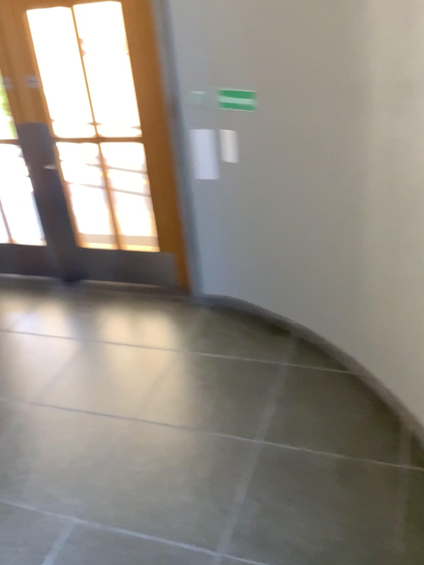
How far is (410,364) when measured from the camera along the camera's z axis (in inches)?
112

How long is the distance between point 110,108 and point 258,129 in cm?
118

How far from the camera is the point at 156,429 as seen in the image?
3.18 metres

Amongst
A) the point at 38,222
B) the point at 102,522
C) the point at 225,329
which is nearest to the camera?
the point at 102,522

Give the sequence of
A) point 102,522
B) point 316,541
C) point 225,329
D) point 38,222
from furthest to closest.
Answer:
point 38,222, point 225,329, point 102,522, point 316,541

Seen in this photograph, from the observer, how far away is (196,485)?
281cm

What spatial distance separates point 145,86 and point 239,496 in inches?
104

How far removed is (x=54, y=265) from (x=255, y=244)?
191cm

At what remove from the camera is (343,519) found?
2.56 metres

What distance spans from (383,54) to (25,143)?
286 centimetres

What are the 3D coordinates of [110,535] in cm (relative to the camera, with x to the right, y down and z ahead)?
(-46, 115, 260)

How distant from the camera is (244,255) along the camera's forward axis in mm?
3970

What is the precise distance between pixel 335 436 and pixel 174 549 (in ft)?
3.32

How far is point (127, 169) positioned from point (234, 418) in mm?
2025

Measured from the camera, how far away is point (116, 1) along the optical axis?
11.8 ft

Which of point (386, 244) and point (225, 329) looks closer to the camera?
point (386, 244)

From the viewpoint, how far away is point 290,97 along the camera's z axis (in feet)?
10.3

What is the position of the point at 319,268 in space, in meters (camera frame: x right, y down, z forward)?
(0.64, -0.08, 3.44)

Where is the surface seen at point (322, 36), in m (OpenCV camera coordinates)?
(0.53, -1.19, 2.78)

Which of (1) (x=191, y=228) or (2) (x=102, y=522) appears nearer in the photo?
(2) (x=102, y=522)

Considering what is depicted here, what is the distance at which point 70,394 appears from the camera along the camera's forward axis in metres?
3.51

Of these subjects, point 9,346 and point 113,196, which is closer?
point 9,346

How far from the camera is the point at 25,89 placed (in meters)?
4.12
